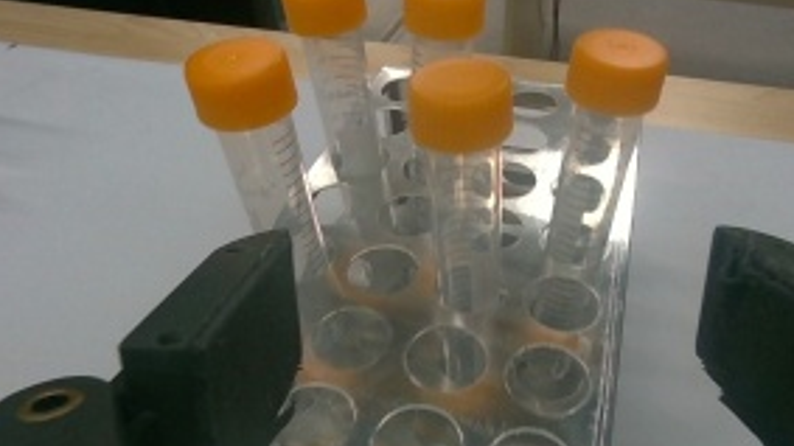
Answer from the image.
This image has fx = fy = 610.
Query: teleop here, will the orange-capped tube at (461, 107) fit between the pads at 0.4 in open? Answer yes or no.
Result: No
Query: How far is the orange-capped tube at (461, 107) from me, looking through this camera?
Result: About 116 mm
